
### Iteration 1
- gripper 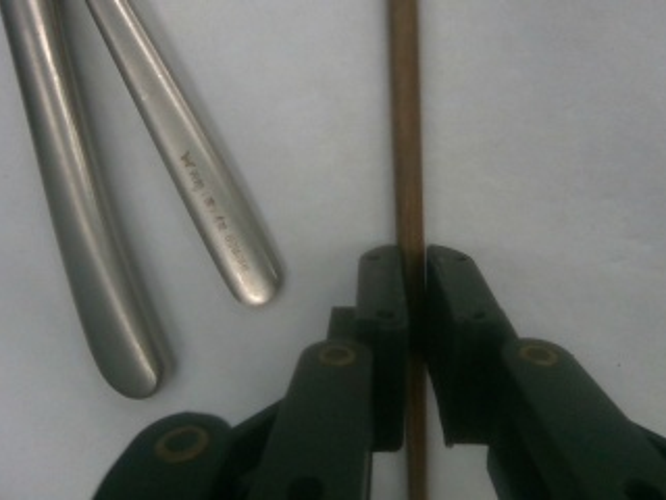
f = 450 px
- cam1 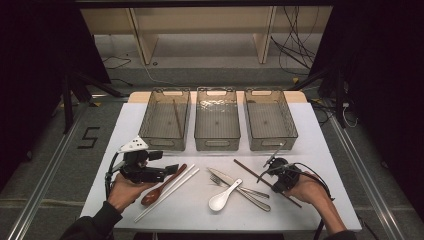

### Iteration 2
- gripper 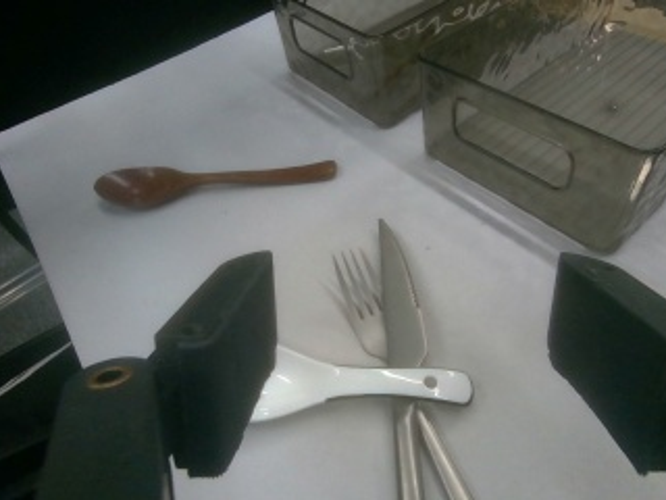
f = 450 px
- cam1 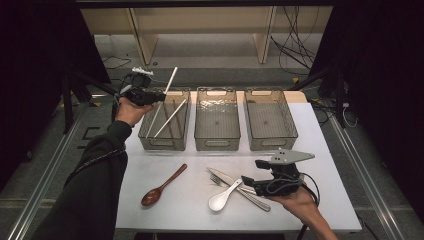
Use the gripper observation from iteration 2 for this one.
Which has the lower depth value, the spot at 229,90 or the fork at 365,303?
The fork at 365,303
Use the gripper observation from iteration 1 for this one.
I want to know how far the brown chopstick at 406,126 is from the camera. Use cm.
10.0 centimeters
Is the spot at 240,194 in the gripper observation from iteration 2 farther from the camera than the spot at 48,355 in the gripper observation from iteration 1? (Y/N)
Y
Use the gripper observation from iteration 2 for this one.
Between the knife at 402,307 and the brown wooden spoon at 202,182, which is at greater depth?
The brown wooden spoon
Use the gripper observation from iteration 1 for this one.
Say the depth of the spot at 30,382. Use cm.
12.3 centimeters
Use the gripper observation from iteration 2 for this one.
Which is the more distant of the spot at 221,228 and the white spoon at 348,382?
The spot at 221,228
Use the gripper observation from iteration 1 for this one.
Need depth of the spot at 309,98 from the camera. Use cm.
10.5 centimeters
